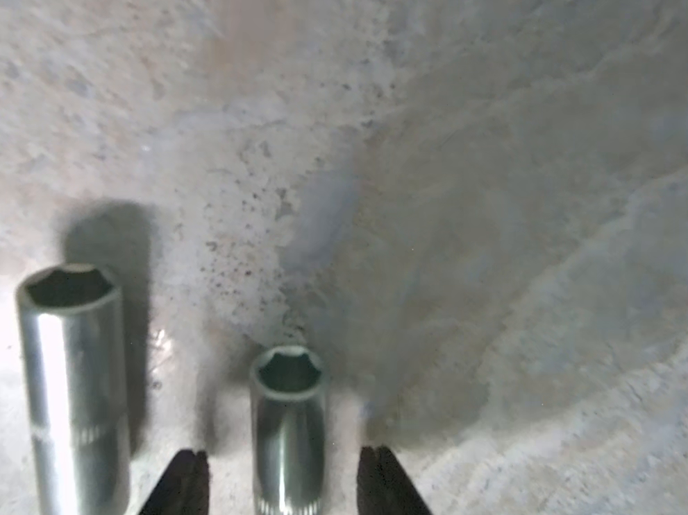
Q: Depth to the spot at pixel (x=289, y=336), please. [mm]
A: 93
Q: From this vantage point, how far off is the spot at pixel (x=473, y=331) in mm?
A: 100
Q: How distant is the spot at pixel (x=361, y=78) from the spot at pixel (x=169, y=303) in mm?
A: 52
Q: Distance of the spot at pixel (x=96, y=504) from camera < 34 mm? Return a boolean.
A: false
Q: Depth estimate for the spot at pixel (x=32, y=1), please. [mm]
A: 62
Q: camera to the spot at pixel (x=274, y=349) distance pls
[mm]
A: 93
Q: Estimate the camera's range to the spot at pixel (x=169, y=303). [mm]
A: 86
